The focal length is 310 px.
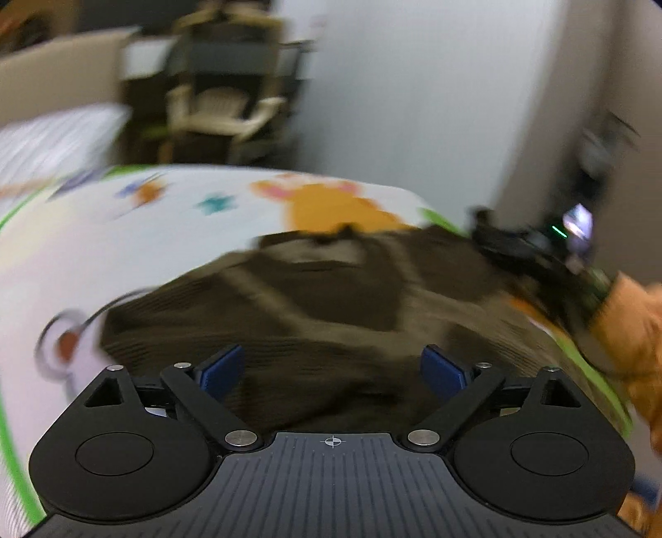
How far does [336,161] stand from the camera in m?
1.405

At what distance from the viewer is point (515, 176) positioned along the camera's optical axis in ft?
2.393

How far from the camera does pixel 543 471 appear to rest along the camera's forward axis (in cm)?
4.2

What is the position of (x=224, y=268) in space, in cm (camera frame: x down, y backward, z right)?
(-0.5, -27.4, -9.8)

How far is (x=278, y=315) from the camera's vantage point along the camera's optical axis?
24.5 cm

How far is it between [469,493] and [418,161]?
3.502 feet

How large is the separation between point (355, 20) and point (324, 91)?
0.413 meters

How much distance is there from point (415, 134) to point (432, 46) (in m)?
0.332

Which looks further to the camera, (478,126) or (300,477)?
(478,126)

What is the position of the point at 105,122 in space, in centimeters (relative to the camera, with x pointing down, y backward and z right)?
(-46.4, -68.1, -69.4)

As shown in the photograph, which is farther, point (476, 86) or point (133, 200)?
point (476, 86)

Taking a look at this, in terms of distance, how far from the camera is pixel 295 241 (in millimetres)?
341

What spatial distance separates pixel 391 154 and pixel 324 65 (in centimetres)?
69.2

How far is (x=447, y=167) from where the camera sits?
0.888m

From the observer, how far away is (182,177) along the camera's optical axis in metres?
0.414

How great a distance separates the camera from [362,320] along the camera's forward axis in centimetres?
25.3

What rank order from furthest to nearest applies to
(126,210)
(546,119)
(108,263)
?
(546,119) > (126,210) > (108,263)
